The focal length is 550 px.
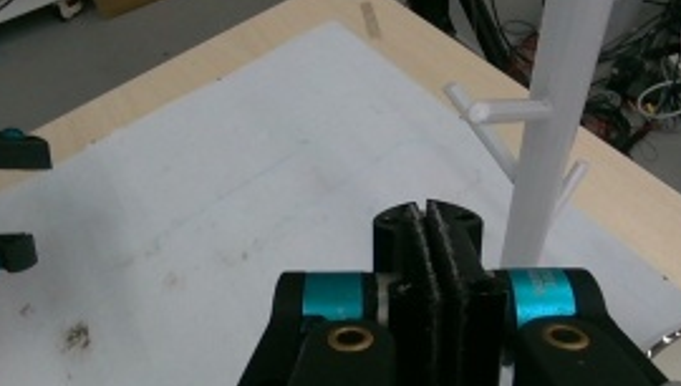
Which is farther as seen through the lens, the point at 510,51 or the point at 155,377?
the point at 510,51

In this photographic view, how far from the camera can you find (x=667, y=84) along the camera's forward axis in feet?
4.33

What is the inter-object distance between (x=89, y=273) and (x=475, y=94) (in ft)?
1.12

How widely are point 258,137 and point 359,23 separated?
0.598ft

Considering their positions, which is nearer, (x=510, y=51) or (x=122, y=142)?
(x=122, y=142)

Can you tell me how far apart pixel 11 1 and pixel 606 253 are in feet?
6.24

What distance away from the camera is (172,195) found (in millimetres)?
449

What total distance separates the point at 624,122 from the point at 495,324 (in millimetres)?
1367

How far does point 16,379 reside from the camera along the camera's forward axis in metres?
0.36

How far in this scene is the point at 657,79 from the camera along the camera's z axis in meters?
1.35

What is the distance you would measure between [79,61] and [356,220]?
1537mm

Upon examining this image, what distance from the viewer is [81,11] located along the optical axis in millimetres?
1826

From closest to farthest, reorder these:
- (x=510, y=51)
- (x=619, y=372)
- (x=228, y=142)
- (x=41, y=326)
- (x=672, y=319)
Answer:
(x=619, y=372) < (x=672, y=319) < (x=41, y=326) < (x=228, y=142) < (x=510, y=51)

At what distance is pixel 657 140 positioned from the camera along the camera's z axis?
1.25 meters

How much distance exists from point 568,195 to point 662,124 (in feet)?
3.95

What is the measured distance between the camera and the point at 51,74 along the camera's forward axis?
5.406 feet

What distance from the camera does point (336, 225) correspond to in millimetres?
407

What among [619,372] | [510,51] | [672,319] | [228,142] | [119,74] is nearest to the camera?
[619,372]

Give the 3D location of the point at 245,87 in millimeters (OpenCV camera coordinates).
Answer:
(-87, -97, 519)

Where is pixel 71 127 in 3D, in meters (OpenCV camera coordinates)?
(-0.258, -0.062, 0.542)

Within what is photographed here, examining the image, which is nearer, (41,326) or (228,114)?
(41,326)

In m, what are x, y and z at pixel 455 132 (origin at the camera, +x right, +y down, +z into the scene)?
(0.094, -0.049, 0.447)

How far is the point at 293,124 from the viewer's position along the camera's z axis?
0.48 m
